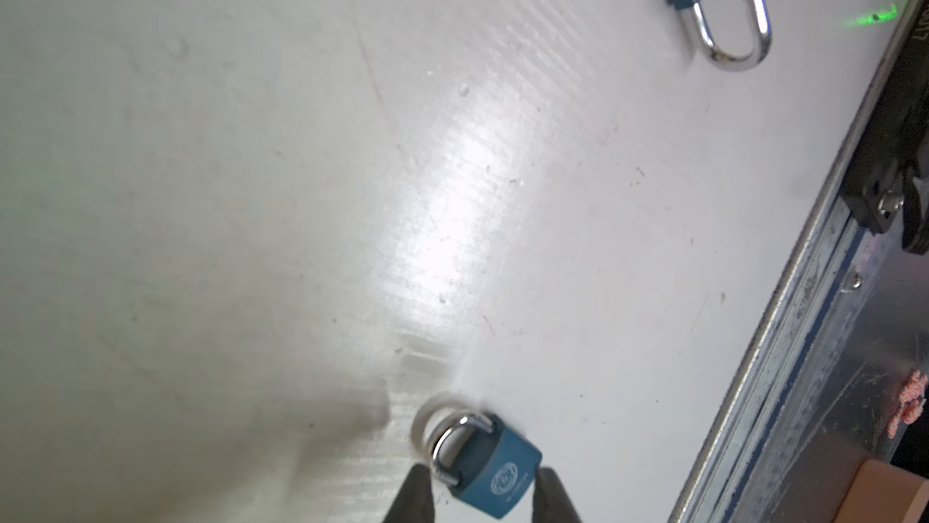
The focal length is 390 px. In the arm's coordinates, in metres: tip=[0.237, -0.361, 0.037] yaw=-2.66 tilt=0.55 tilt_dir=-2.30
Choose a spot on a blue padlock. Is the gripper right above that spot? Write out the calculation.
Blue padlock: at (488, 477)
Going straight down, the gripper lands at: (441, 435)
Error right in the picture ≈ 0.011 m
Error up in the picture ≈ -0.012 m
Picture right, in the arm's axes = (cos(yaw), sin(yaw)) = (cos(-2.66), sin(-2.66)) = (-0.886, -0.463)
Picture up, in the arm's axes = (-sin(yaw), cos(yaw)) = (0.463, -0.886)
Move = error right × picture right + error up × picture up = 0.011 × (-0.886, -0.463) + (-0.012) × (0.463, -0.886) = (-0.015, 0.006) m
New position = tip + move = (0.237, -0.361) + (-0.015, 0.006) = (0.222, -0.355) m
Length of the move = √((-0.015)² + 0.006²) = 0.016 m
Lined up (within 0.02 m)? 0.016 < 0.02, so yes
